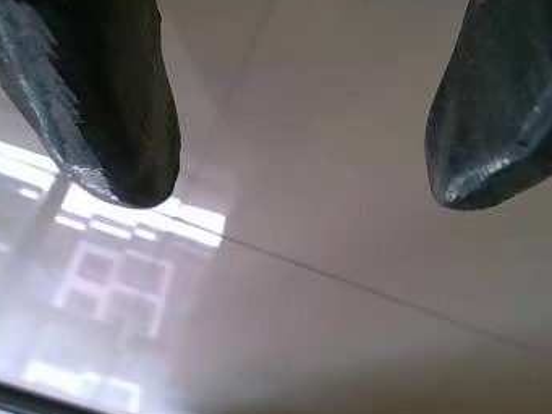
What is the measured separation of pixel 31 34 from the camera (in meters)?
0.06

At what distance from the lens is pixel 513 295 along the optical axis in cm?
94.2

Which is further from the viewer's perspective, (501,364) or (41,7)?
(501,364)

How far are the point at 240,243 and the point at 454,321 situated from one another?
345mm

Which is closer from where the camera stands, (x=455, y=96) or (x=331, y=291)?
(x=455, y=96)

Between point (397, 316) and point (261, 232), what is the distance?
25.2cm

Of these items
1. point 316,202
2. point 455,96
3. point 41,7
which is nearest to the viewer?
point 41,7

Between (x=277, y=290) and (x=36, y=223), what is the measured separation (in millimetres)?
377

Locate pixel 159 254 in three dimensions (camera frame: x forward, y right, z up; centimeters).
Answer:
(98.0, -17.6, -7.2)

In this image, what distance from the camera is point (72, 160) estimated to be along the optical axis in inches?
3.13

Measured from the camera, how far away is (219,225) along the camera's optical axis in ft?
3.06

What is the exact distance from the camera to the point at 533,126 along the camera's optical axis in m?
0.07

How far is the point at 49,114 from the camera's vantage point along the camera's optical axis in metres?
0.07

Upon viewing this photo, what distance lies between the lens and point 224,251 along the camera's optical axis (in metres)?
0.96

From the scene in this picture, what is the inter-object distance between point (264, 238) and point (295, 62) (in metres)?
0.26

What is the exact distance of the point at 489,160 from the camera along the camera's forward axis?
3.27 inches

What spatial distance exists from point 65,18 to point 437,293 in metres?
0.95

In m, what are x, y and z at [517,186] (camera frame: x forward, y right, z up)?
(0.088, 0.031, 0.003)

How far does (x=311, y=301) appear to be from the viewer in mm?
1002

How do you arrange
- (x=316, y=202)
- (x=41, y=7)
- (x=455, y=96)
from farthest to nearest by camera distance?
(x=316, y=202) → (x=455, y=96) → (x=41, y=7)

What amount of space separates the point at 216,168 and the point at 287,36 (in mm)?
197

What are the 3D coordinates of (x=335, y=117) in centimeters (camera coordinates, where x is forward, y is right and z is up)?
(82.1, 7.3, 11.0)
